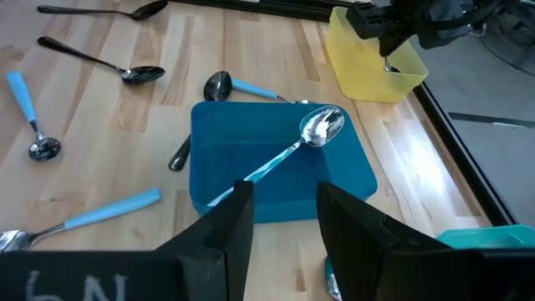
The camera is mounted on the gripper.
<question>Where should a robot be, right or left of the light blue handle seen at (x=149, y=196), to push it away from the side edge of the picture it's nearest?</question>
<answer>left</answer>
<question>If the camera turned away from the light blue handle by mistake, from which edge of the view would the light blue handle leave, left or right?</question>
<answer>left</answer>
